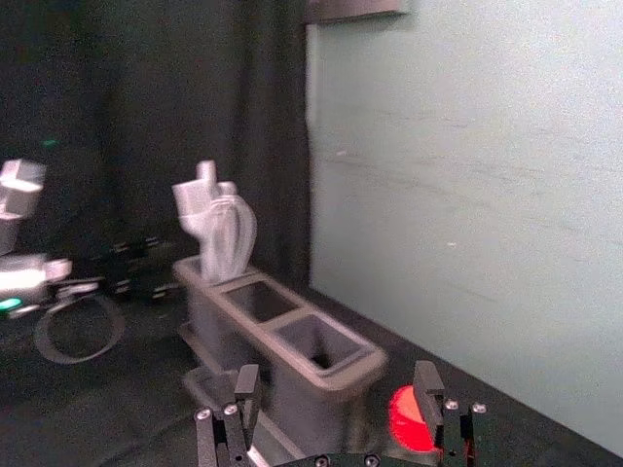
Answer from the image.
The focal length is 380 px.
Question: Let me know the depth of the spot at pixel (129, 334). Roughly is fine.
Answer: 54 centimetres

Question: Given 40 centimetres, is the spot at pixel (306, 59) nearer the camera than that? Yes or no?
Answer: No

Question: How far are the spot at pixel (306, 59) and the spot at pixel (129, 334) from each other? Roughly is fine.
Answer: 74 centimetres

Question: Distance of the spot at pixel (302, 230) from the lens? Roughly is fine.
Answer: 106 centimetres

